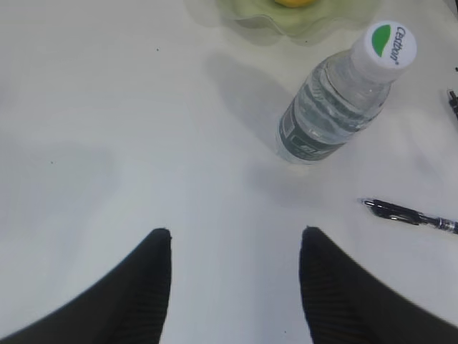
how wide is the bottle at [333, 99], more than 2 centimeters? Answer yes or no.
Yes.
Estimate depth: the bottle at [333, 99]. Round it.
The distance between the lens and the bottle at [333, 99] is 24 centimeters.
